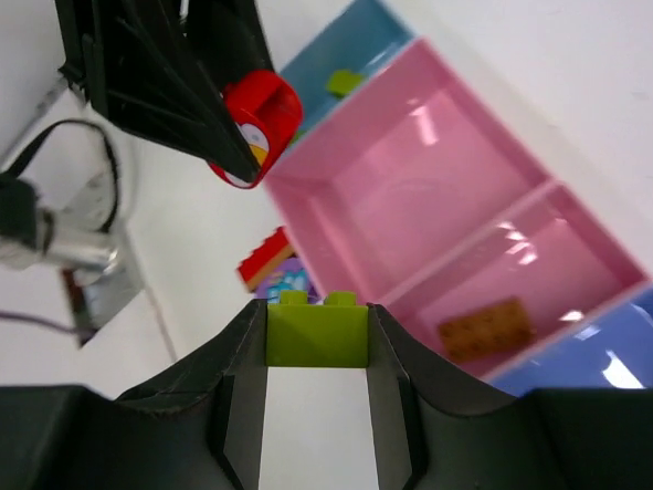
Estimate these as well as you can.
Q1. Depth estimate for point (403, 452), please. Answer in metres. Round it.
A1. 0.08 metres

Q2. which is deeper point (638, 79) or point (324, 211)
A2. point (324, 211)

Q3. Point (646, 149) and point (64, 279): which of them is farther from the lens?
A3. point (64, 279)

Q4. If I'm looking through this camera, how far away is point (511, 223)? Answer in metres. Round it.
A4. 0.27 metres

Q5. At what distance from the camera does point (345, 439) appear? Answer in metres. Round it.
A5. 0.35 metres

